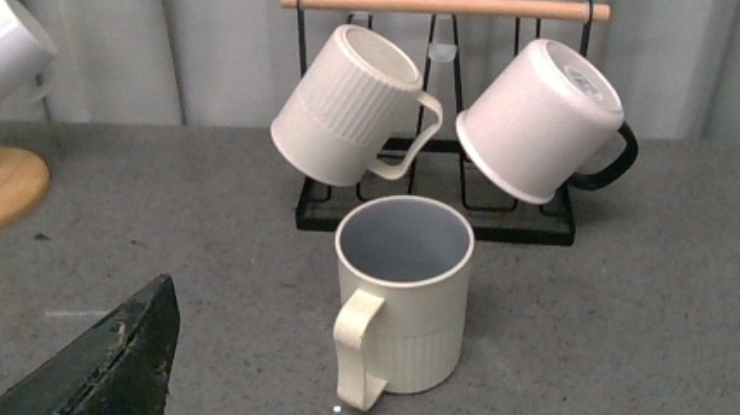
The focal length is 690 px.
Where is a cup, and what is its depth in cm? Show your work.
Location: (401, 244)
Opposite edges: (402, 394), (406, 197)
Size in pixels = √((406 - 402)² + (394 - 197)²) = 197 px
Physical size ≈ 12.1 cm
Depth = focal length × physical size / size in pixels = 690 × 12.1 / 197 = 42.4 cm
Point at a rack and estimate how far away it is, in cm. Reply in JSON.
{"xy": [445, 175], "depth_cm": 63.3}
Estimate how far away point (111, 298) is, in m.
0.50
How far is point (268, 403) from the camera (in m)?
0.42
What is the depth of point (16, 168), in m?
0.62
